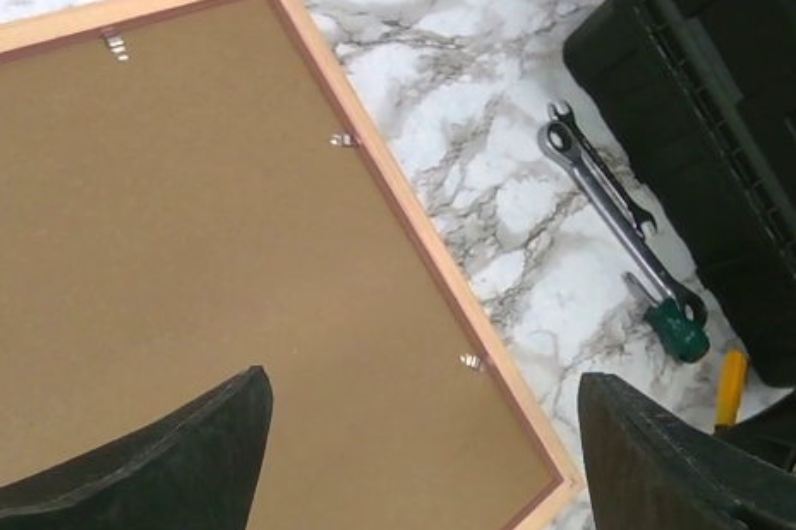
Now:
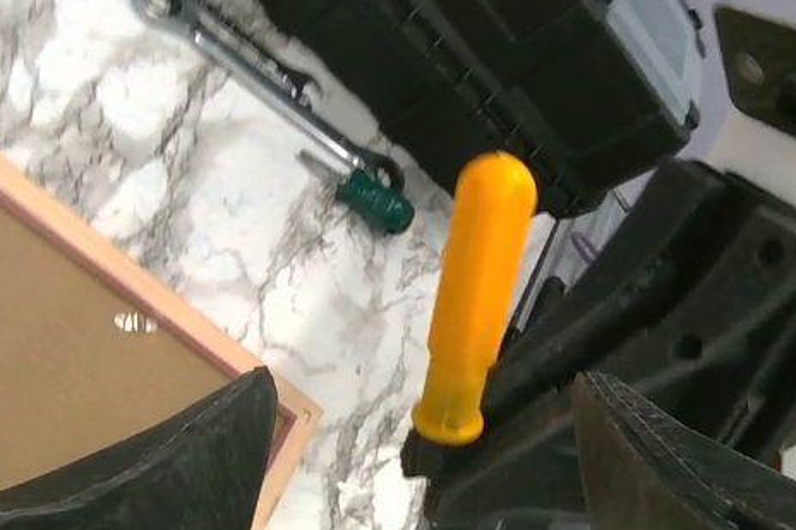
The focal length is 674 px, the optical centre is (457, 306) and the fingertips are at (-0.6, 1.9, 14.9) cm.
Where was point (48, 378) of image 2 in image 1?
[409, 378]
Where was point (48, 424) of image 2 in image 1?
[398, 410]
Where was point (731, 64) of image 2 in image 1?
out of view
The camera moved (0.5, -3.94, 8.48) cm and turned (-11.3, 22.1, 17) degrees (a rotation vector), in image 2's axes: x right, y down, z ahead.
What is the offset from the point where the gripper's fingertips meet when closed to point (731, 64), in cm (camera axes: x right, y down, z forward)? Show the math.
In image 1: out of view, so can't triangulate
Estimated depth ≈ 19.4 cm
Right of the camera ≈ 8.0 cm
Down from the camera ≈ -7.1 cm
Offset = (right, down, depth) - fingertips = (8.0, -7.1, 19.4) - (-0.6, 1.9, 14.9) = (8.6, -9.0, 4.5) cm
Between the fingers? no
